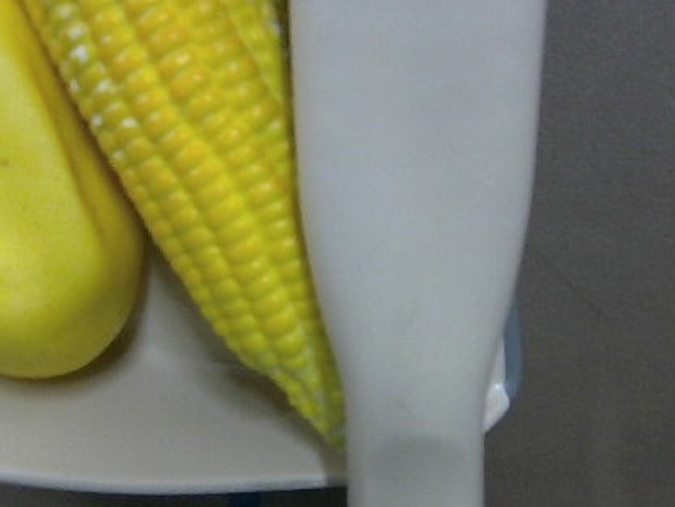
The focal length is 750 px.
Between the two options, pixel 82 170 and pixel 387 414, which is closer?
pixel 387 414

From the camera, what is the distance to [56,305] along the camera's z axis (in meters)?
0.15

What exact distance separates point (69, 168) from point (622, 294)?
12.4 centimetres

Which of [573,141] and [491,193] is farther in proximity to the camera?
[573,141]

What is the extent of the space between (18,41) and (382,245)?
7.8 centimetres

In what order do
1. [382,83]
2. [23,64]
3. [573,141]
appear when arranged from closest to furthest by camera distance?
1. [382,83]
2. [23,64]
3. [573,141]

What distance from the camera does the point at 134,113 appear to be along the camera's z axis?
0.436 ft

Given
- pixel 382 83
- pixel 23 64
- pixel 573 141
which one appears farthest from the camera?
pixel 573 141

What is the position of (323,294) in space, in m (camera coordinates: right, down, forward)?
(-0.002, 0.007, 0.127)

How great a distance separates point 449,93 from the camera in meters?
0.12

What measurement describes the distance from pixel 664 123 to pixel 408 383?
0.09 m

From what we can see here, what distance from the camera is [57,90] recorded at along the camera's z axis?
0.14 meters

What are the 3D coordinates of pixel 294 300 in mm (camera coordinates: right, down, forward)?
(-8, 8, 136)

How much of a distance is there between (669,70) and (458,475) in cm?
10.0

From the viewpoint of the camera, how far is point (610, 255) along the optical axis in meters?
0.17

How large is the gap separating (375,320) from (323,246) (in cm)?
1.5

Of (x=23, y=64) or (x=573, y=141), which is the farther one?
(x=573, y=141)

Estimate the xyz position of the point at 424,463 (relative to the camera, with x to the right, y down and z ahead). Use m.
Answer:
(0.014, 0.035, 0.126)

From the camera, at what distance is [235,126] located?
13.2 cm

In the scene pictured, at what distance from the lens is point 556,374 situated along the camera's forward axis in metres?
0.18

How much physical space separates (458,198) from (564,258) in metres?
0.07

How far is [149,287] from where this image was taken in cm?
18.1

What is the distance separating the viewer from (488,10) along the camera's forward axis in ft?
0.38
